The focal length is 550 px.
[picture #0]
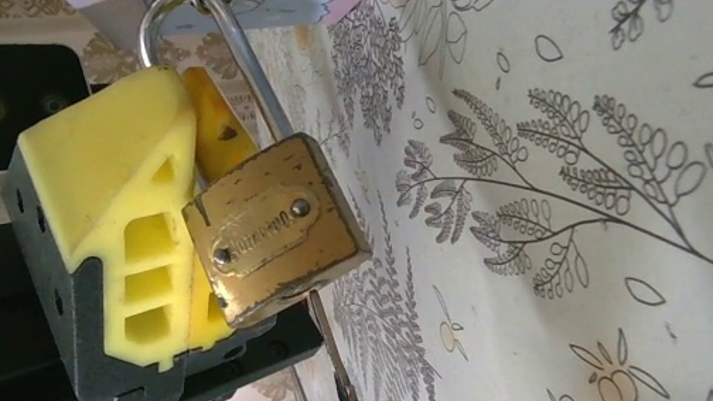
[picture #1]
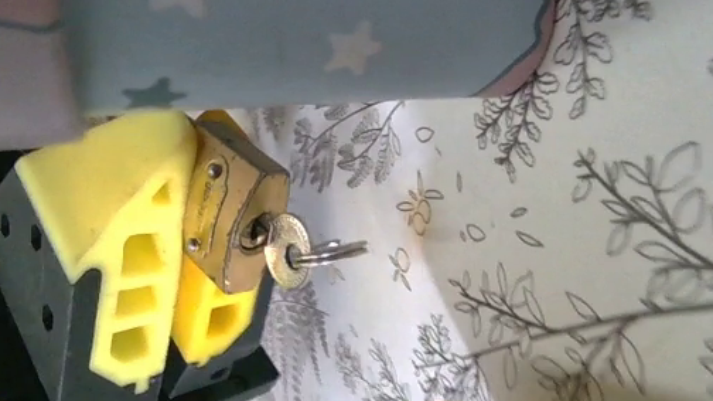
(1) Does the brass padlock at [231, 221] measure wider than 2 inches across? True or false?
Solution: false
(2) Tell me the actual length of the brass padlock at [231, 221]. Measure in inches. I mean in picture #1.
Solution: 1.4
